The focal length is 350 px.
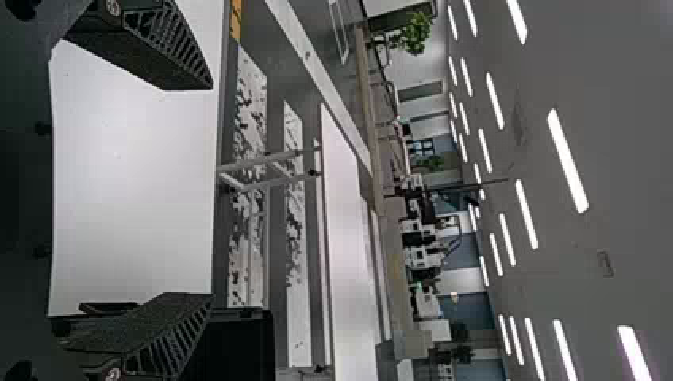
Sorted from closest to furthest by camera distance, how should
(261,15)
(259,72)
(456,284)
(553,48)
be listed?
1. (259,72)
2. (261,15)
3. (553,48)
4. (456,284)

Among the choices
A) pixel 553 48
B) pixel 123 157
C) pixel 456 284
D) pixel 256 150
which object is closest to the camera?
pixel 123 157

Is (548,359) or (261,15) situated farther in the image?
(548,359)

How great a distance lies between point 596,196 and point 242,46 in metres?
3.640

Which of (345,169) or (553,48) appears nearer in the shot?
(345,169)

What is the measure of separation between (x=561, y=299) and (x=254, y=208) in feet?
16.143

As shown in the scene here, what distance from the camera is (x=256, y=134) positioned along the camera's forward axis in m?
2.456

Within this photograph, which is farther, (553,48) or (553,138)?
(553,138)

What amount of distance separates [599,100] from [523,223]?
12.450 feet

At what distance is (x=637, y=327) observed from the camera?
313.9 centimetres

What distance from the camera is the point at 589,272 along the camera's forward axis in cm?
394.7

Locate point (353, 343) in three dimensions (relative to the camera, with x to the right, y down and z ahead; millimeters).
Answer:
(43, 591, 1311)

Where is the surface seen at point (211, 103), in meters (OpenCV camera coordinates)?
(-0.259, -0.169, 0.684)

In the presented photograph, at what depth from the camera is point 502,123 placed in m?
6.457

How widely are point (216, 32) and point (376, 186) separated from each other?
20.160 ft

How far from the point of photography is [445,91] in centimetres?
921.3

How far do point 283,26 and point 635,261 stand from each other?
3898 mm

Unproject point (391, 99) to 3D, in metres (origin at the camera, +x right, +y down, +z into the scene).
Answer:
(1.279, -2.327, 8.938)

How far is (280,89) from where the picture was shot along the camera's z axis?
3.027m

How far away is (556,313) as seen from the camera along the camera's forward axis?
5.334m

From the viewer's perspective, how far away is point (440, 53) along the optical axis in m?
8.740

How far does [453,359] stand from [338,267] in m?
12.513

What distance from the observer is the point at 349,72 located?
6551 millimetres
